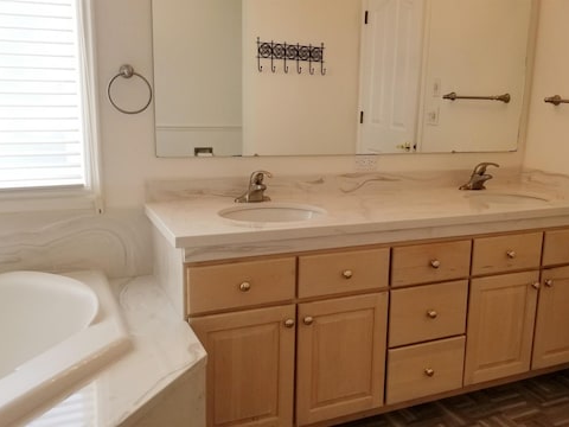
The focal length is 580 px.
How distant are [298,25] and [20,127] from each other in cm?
113

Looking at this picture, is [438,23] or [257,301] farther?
[438,23]

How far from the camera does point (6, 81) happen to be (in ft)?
6.72

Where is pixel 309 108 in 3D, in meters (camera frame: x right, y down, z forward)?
(0.11, -0.45, 2.48)

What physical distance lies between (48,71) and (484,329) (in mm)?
1915

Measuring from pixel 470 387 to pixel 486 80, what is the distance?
1.48 m

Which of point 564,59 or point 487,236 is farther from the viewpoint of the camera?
point 564,59

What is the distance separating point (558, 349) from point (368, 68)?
1505 millimetres

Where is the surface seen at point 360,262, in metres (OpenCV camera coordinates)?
(0.27, 0.17, 2.02)

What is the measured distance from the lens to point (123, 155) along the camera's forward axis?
7.30 ft

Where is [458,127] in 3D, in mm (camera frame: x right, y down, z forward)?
(853, -422, 2803)

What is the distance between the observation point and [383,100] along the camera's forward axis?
8.53 ft

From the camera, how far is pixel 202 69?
7.44 feet

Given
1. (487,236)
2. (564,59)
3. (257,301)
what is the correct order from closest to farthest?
(257,301) → (487,236) → (564,59)

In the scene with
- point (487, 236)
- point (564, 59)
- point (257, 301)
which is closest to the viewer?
point (257, 301)

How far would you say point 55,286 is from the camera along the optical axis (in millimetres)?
2009

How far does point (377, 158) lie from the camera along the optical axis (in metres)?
2.64

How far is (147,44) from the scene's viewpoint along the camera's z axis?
2.19 m

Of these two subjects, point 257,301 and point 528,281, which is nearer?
point 257,301

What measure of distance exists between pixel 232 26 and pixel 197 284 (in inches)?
41.6

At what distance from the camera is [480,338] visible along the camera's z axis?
2.30m

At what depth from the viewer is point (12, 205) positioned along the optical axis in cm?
210

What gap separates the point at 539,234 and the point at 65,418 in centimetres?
189
